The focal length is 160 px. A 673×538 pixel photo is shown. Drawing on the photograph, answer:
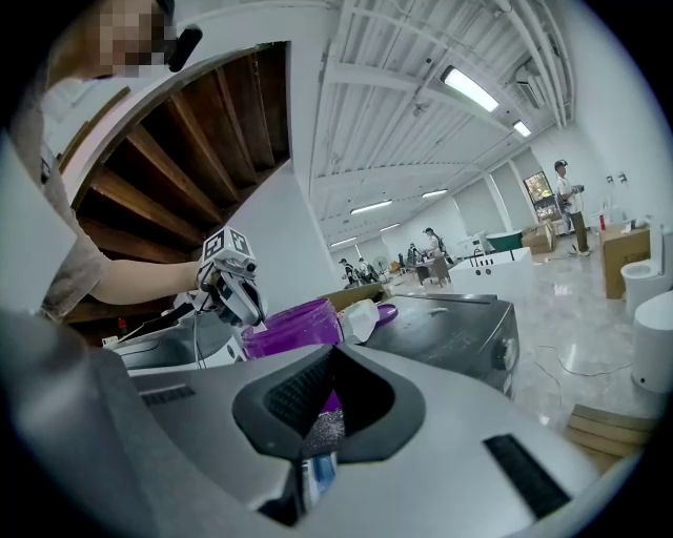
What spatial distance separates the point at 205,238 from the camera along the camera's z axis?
1311mm

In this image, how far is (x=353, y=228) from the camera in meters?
4.138

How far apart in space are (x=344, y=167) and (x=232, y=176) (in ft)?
5.690

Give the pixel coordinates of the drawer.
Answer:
(315, 473)

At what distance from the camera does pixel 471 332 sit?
0.783ft

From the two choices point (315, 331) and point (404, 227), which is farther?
point (404, 227)

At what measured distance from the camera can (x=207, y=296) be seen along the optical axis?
9.32 inches

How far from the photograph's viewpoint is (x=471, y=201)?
362.1cm

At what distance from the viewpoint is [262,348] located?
191 millimetres

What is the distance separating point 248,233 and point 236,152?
0.754 metres

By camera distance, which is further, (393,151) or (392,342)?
(393,151)

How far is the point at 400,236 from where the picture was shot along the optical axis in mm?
4495

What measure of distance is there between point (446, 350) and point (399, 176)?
3455mm

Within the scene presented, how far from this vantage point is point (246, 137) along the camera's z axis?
3.378ft

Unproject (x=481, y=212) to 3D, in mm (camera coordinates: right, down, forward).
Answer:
(4009, -1509, 3398)

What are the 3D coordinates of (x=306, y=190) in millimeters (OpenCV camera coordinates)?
(-458, -1142, 2221)

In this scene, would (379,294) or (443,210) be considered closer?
(379,294)

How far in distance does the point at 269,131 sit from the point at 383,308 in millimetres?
1831
